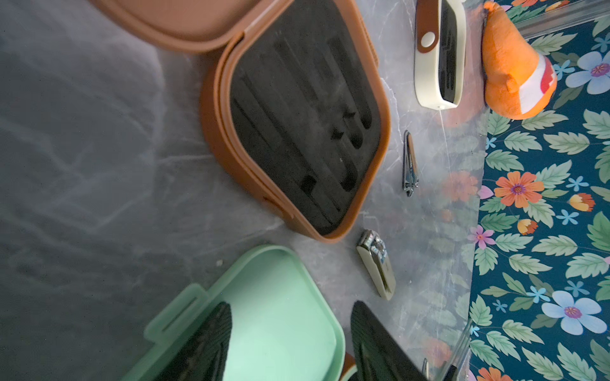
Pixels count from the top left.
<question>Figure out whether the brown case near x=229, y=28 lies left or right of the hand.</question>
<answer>left</answer>
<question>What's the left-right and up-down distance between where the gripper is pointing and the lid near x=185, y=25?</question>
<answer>1.3 inches left and 4.0 inches up</answer>
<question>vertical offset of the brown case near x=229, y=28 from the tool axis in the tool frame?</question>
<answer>4.0 inches up</answer>
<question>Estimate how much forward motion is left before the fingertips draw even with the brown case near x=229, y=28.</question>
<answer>1.0 inches</answer>
